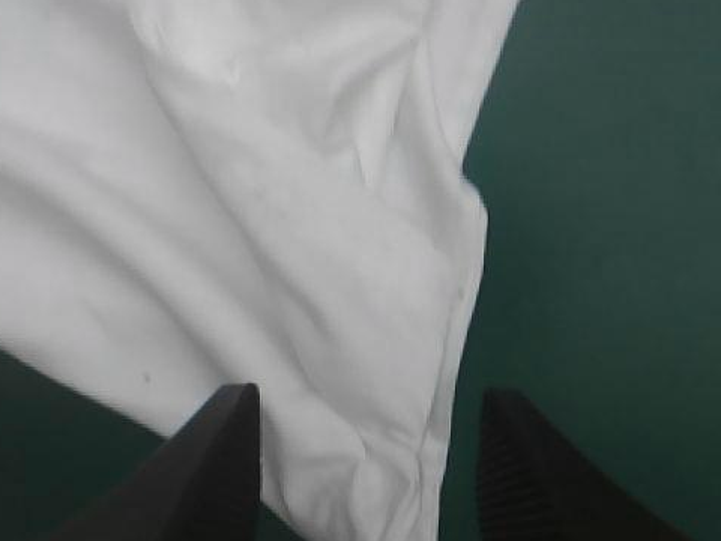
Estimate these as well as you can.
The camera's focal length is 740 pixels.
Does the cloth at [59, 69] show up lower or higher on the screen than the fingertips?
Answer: Higher.
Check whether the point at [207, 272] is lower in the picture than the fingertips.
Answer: No.
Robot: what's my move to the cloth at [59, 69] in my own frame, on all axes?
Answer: Left by 4.2in / up by 1.5in / forward by 6.4in.
